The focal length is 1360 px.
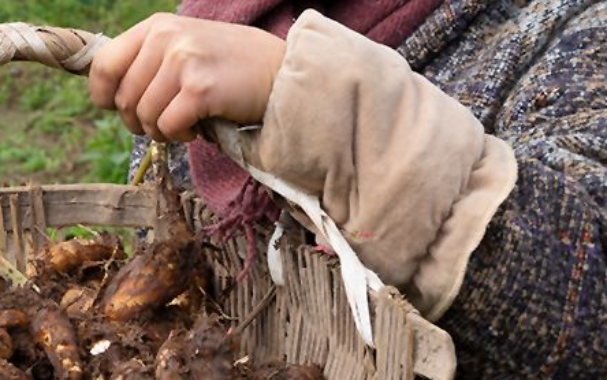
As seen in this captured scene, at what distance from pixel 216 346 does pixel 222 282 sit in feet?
1.08

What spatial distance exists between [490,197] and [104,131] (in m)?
2.99

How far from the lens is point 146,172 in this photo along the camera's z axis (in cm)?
182

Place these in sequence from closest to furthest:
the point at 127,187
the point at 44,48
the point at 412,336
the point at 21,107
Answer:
the point at 412,336
the point at 44,48
the point at 127,187
the point at 21,107

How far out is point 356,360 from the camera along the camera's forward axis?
1307 mm

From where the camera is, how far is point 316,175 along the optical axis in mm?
1233

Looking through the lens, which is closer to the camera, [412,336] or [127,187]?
[412,336]

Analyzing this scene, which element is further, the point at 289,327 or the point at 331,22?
the point at 289,327

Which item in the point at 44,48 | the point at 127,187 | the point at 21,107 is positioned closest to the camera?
the point at 44,48

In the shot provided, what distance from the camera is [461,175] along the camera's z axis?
1231mm

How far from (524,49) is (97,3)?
11.4ft

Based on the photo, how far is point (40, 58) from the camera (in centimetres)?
141

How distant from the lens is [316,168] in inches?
48.2

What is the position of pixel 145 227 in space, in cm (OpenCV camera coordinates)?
(-21, 5, 180)

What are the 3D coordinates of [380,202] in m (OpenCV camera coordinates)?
(0.07, 0.01, 1.21)

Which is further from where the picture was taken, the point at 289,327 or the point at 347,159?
the point at 289,327

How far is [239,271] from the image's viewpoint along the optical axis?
162 cm

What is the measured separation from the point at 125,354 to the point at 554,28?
64cm

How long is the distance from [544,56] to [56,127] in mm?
3014

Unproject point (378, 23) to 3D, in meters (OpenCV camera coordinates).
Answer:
(0.09, -0.20, 1.68)

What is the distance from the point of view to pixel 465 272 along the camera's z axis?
124cm

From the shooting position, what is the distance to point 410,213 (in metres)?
1.22

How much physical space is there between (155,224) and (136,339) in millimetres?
273
